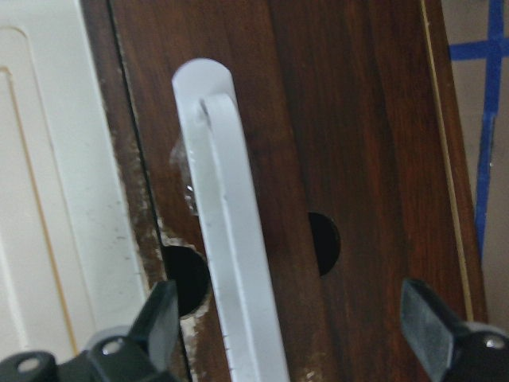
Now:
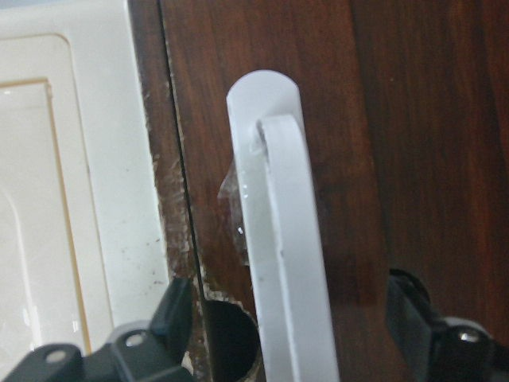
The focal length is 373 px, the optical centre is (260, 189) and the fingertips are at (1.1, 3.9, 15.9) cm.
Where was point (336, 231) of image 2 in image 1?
[266, 185]
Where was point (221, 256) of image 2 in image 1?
[175, 209]
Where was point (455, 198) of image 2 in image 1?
[355, 156]
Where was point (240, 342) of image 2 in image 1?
[194, 278]
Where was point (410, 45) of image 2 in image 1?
[317, 38]
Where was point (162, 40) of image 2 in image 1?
[113, 34]
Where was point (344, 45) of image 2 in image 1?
[266, 38]
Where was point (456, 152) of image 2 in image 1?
[355, 121]
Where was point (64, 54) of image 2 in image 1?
[22, 46]
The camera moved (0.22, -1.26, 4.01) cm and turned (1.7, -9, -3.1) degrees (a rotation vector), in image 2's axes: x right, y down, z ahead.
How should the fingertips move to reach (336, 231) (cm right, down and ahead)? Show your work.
Match in image 1: (266, 185)
Lens distortion: small
With the camera's turn undone = (266, 185) rotated by (-1.7, 9, 3.1) degrees = (325, 198)
Parallax in y = 198 - 231 = -33 px
Pixels from centre = 198 - 189 = 9 px
Depth = (focal length * move down - pixels from centre * move ahead) / parallax = (373 * (-1.26) - 9 * 4.01) / (-33) = (-469.98 - 36.09) / (-33) = -506.07 / (-33) = 15.3 cm
Right of the camera = (x - centre x) * depth / focal length = (336 - 260) * 15.3 / 373 = 3.1 cm
Down from the camera = (y - centre y) * depth / focal length = (231 - 189) * 15.3 / 373 = 1.7 cm
Offset = (right, down, depth) - fingertips = (3.1, 1.7, 15.3) - (1.1, 3.9, 15.9) = (2.0, -2.2, -0.6) cm
Is that point where the fingertips would close? no
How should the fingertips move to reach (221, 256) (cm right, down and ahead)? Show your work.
Match in image 1: (175, 209)
Lens distortion: small
With the camera's turn undone = (175, 209) rotated by (-1.7, 9, 3.1) degrees = (234, 217)
Parallax in y = 217 - 256 = -39 px
Pixels from centre = 217 - 189 = 28 px
Depth = (focal length * move down - pixels from centre * move ahead) / parallax = (373 * (-1.26) - 28 * 4.01) / (-39) = (-469.98 - 112.28) / (-39) = -582.26 / (-39) = 14.9 cm
Right of the camera = (x - centre x) * depth / focal length = (221 - 260) * 14.9 / 373 = -1.6 cm
Down from the camera = (y - centre y) * depth / focal length = (256 - 189) * 14.9 / 373 = 2.7 cm
Offset = (right, down, depth) - fingertips = (-1.6, 2.7, 14.9) - (1.1, 3.9, 15.9) = (-2.7, -1.2, -1.0) cm
Is that point where the fingertips would close? maybe
